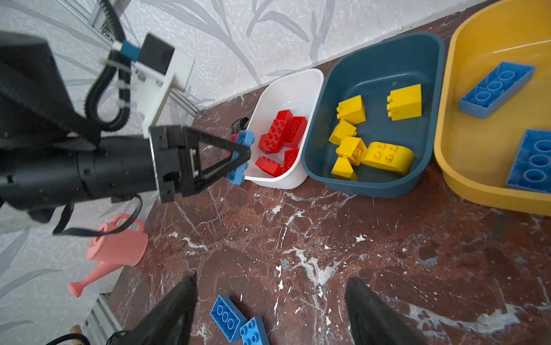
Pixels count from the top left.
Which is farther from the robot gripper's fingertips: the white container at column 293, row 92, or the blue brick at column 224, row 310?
The white container.
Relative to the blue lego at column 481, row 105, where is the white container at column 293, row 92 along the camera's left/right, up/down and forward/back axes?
Left 208mm, up 102mm and forward 221mm.
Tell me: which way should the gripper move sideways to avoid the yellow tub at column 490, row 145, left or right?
Left.
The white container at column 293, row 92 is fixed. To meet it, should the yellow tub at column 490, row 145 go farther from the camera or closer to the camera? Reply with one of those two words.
Farther.
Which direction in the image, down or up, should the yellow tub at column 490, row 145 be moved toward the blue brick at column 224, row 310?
Down.
